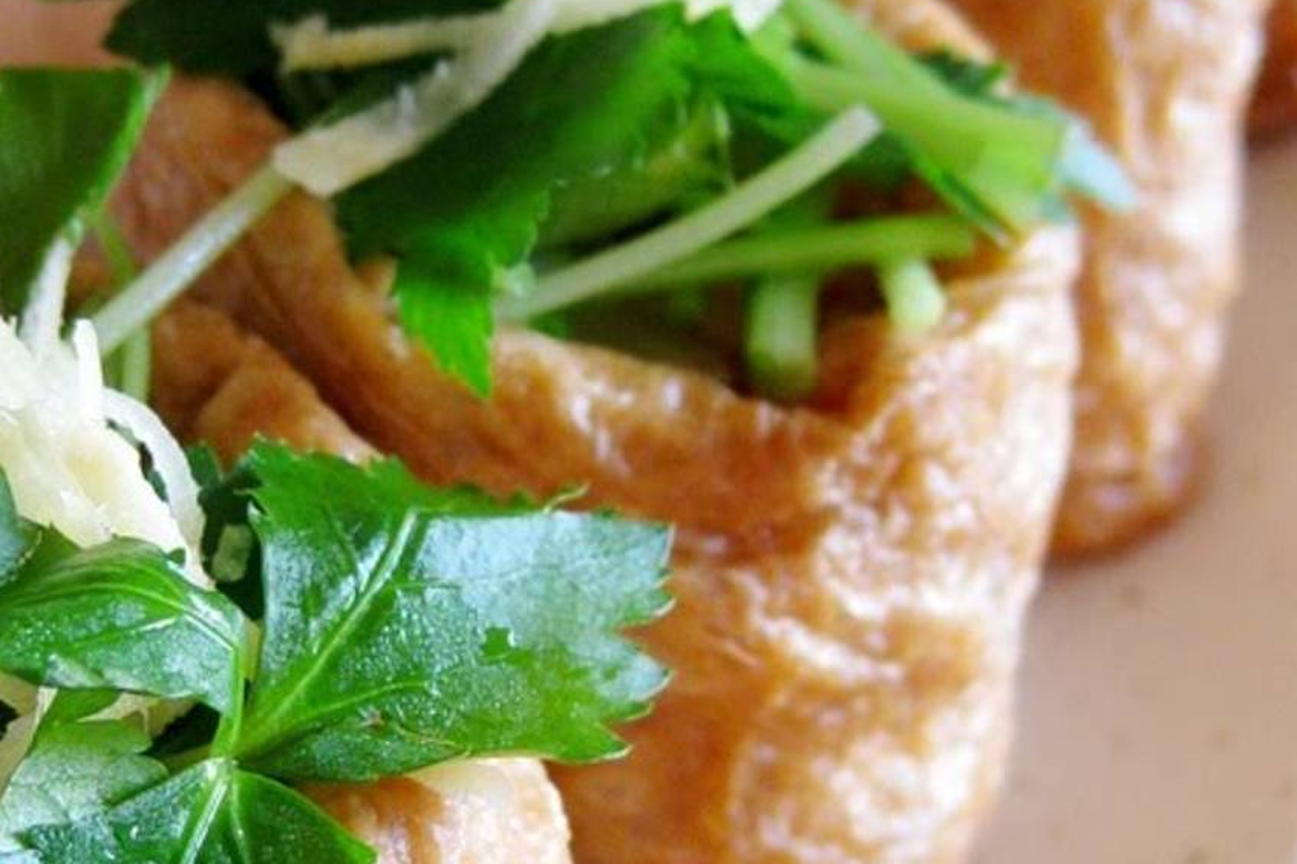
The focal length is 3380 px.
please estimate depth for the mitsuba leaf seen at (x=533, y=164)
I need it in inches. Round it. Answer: ~8 in
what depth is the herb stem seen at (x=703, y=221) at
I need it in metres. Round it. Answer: ~0.20 m
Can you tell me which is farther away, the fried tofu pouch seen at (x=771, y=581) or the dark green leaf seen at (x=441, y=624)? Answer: the fried tofu pouch
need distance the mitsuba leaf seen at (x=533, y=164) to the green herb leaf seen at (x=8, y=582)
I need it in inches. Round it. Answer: ~2 in
